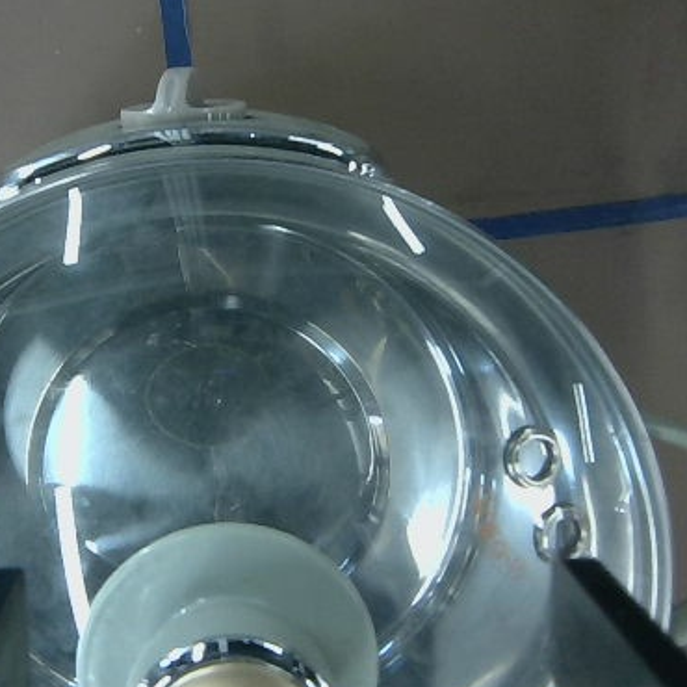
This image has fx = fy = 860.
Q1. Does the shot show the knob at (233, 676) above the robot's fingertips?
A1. No

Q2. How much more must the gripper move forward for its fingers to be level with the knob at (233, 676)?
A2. 0.7 cm

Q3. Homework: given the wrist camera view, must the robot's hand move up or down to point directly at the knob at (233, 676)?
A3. Down

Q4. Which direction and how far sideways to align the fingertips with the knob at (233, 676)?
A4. 0.9 cm left

